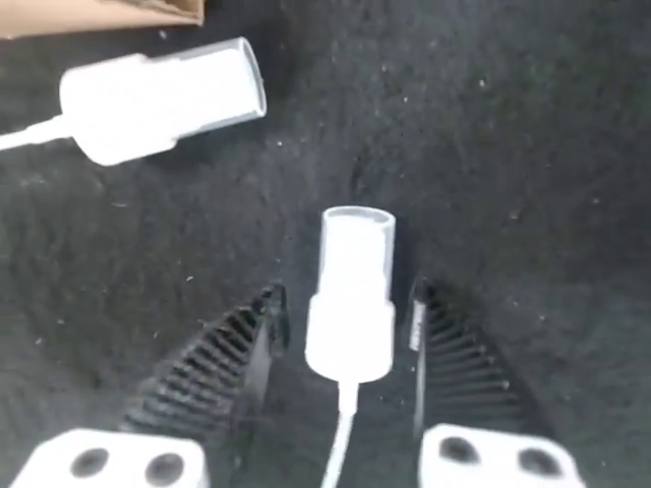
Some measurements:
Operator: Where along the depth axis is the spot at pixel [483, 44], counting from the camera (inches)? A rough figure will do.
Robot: 4 inches
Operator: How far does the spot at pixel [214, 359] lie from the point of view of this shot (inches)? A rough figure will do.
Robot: 4 inches
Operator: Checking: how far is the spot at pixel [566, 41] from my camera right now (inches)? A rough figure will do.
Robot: 4 inches
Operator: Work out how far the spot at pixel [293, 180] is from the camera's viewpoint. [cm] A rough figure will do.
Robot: 12 centimeters
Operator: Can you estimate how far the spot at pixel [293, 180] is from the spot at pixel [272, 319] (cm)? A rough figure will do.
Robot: 4 centimeters
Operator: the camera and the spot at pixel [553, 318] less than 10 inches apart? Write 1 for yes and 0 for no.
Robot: 1
